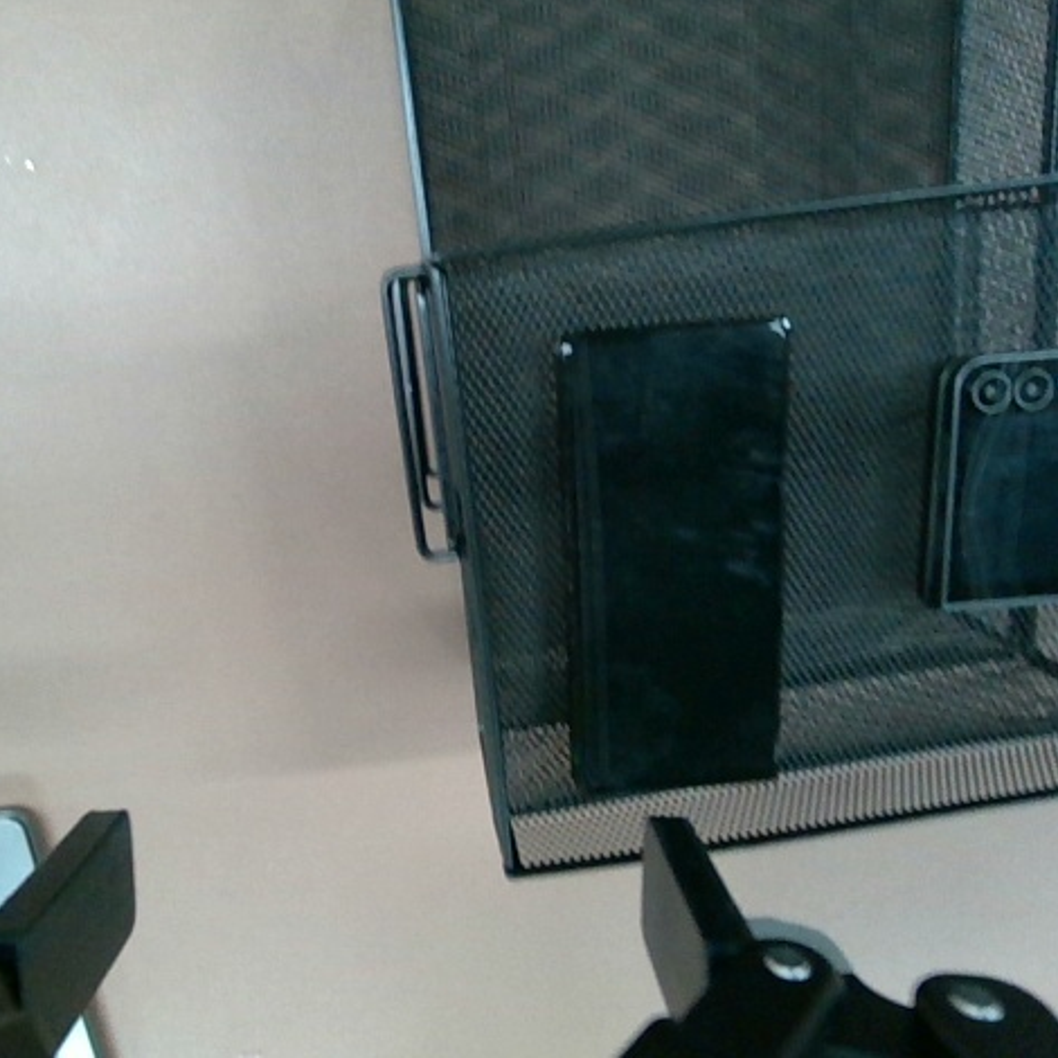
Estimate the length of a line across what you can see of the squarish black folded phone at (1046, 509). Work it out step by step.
Physical span ≈ 8.1 cm
Edges: (1046, 352), (1046, 599)
Span in the image = 599 − 352 = 247 px
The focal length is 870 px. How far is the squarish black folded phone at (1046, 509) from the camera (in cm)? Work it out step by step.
Depth = focal length × physical span ÷ span in the image = 870 × 8.1 ÷ 247 = 28.5 cm
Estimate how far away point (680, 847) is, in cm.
13.3
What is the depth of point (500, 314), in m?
0.260
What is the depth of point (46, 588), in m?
0.410
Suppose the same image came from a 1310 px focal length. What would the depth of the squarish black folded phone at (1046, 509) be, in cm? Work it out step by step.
Depth = focal length × physical span ÷ span in the image = 1310 × 8.1 ÷ 247 = 43.0 cm
